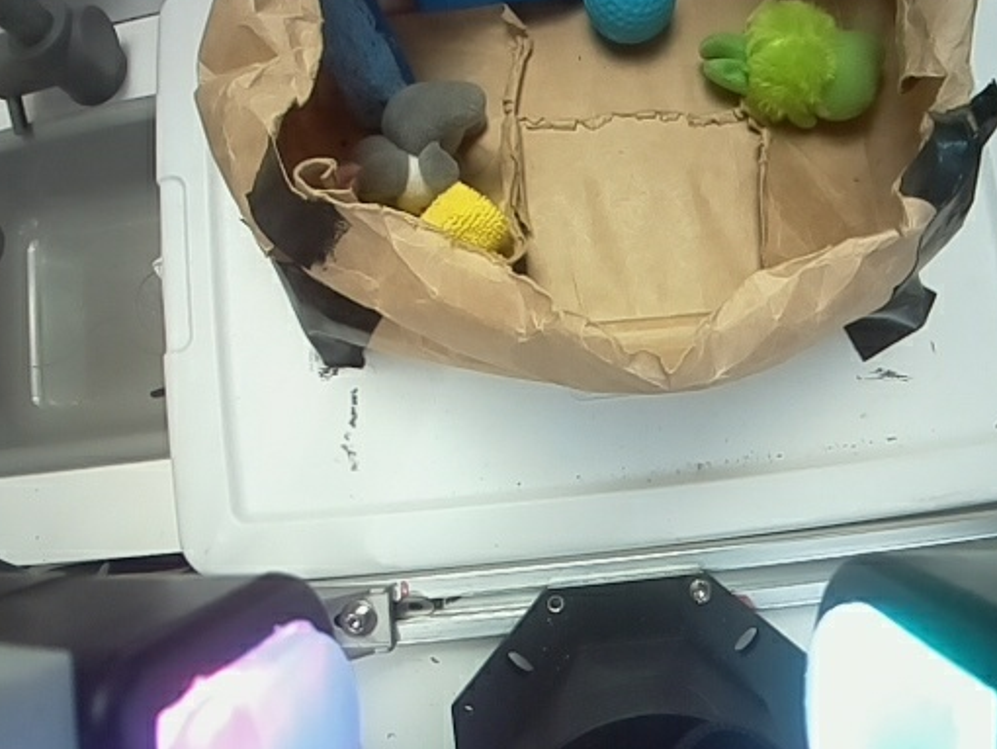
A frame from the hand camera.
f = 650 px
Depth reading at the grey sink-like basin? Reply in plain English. The grey sink-like basin has a depth from the camera of 346 mm.
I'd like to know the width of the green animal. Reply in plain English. In reality, the green animal is 65 mm wide.
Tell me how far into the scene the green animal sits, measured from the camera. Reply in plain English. The green animal lies at roughly 247 mm from the camera.
